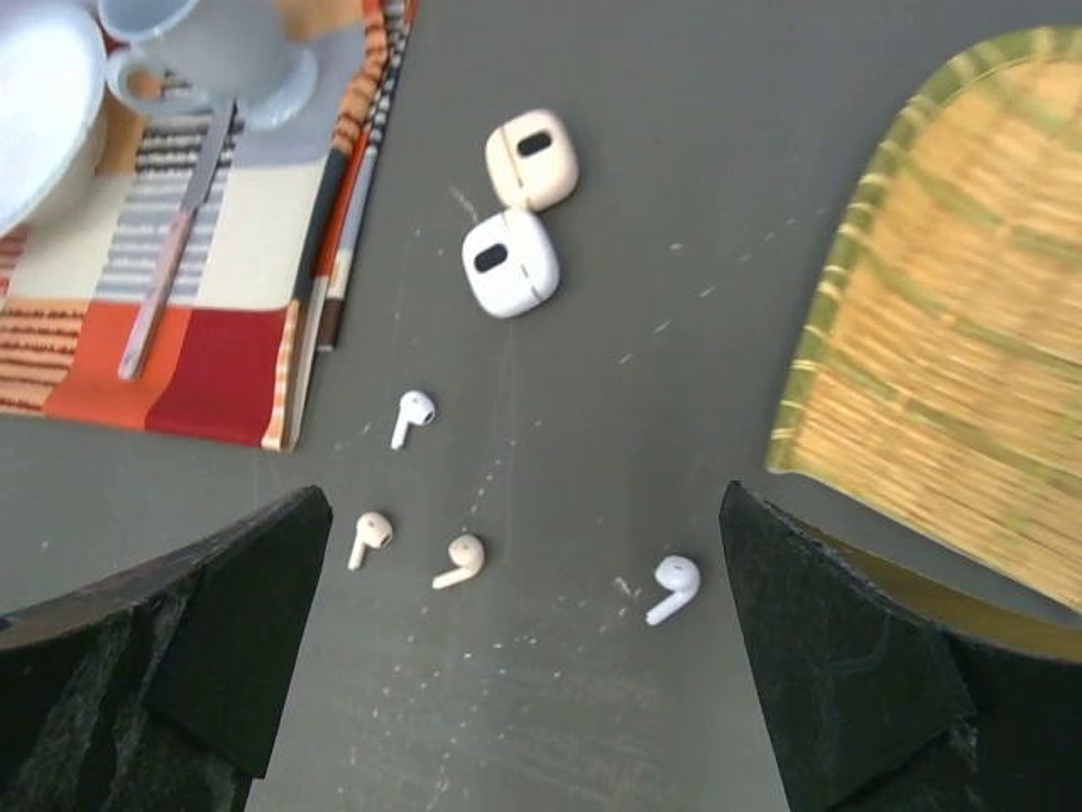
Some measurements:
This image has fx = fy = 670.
The cream case at (531, 159) has a width of 0.045m.
From the image, the width of the white charging case at (509, 263) is estimated at 0.044m.
Seen from the camera, the woven straw tray lies at a depth of 0.265m.
The depth of the white charging case at (509, 263) is 0.325m.
